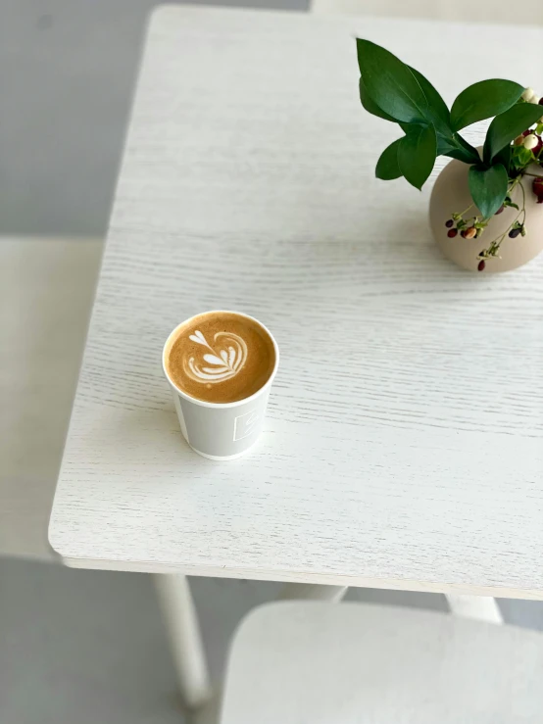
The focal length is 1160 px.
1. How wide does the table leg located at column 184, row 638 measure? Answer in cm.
3cm
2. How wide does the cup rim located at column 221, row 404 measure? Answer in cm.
8cm
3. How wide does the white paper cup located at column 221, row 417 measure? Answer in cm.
6cm
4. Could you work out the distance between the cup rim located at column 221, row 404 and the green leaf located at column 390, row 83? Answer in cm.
26cm
